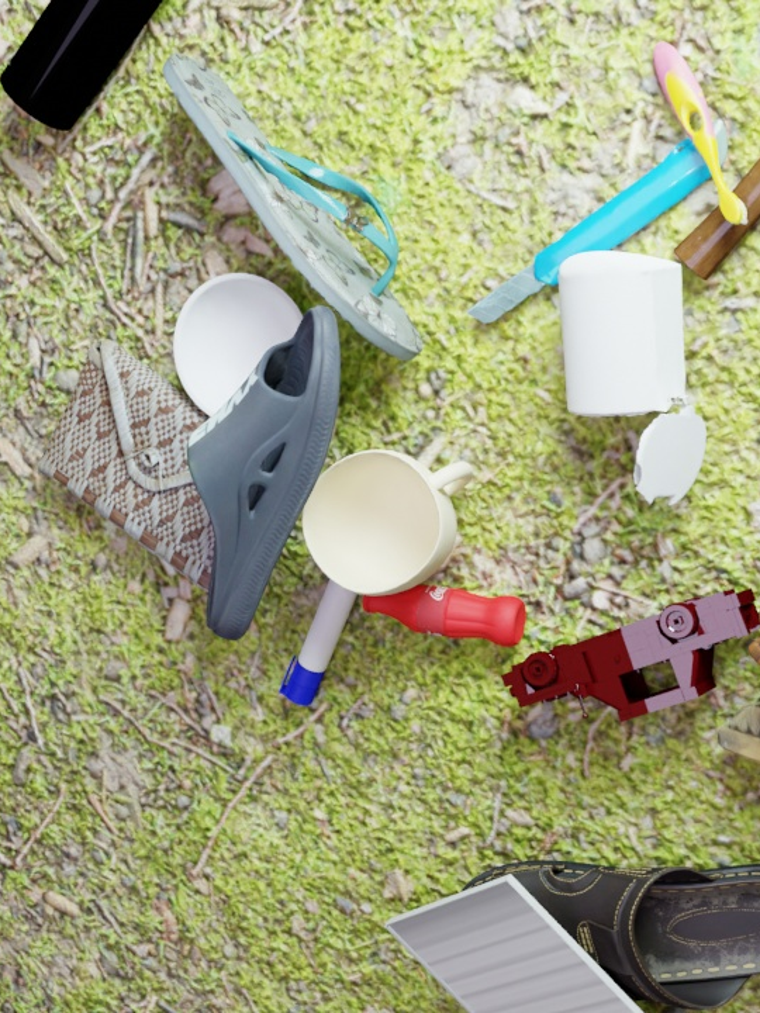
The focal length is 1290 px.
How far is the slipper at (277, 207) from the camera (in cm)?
87.6
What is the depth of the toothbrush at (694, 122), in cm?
80.3
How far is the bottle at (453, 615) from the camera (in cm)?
93.3
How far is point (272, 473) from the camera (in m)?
0.839
